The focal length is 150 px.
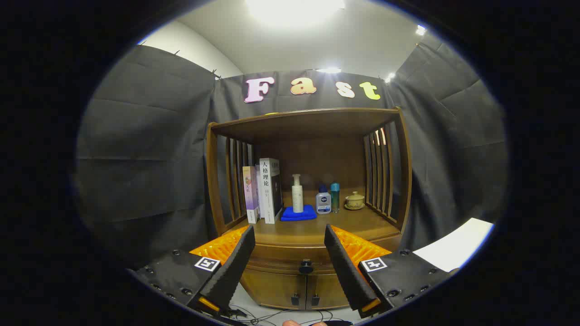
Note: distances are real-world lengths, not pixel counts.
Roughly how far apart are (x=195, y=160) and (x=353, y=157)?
3.276 feet

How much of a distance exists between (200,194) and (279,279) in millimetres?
832

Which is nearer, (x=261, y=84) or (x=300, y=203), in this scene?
(x=300, y=203)

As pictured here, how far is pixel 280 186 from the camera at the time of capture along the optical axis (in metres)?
0.662

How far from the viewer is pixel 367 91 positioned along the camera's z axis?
0.990 m

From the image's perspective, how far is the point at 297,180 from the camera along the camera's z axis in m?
0.604

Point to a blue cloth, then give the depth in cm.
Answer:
[304, 215], 53.0 cm

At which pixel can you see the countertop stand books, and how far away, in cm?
(263, 190), 51.6 cm

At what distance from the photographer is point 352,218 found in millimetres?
484

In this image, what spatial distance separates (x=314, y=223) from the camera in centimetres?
48.0

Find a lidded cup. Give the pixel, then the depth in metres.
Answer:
[355,201], 0.562 metres

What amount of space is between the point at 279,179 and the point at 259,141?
8.68 inches

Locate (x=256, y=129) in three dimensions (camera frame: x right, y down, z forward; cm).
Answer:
(-12.0, -14.9, 46.5)

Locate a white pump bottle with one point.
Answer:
(297, 194)

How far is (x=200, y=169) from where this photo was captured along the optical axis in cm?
91.1

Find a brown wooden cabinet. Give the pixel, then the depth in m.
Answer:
(308, 135), 0.601 m

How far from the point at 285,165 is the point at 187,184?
26.52 inches

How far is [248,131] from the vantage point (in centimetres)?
48.3

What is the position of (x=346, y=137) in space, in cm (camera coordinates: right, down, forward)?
(25.7, -17.2, 67.0)

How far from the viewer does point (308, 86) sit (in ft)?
3.395

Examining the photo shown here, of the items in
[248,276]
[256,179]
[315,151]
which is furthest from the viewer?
[315,151]

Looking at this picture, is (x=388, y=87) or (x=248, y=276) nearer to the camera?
(x=248, y=276)

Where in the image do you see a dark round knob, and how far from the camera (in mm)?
(306, 266), 312 mm
